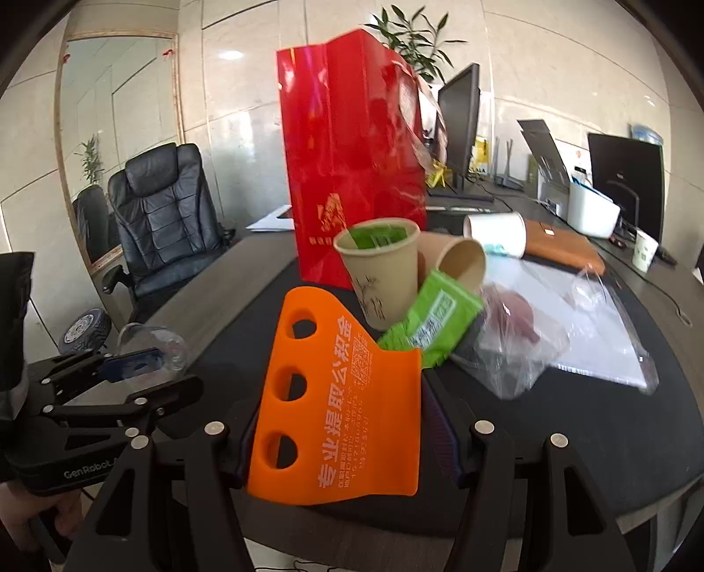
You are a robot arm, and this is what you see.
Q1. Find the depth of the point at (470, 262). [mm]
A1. 268 millimeters

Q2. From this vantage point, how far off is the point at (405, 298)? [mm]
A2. 230 millimeters

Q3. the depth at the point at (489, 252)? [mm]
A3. 354 millimeters

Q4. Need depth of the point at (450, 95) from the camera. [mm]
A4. 600 millimeters

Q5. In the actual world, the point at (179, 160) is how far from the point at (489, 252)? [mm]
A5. 1290 millimeters

